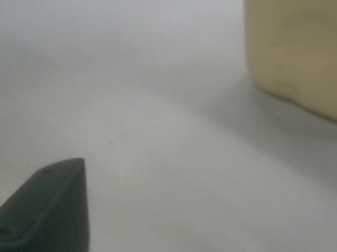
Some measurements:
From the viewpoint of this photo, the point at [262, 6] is 18 cm away.
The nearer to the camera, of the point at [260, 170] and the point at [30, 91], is the point at [260, 170].
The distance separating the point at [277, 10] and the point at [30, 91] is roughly 15 cm.
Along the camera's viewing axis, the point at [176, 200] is 18 cm out.
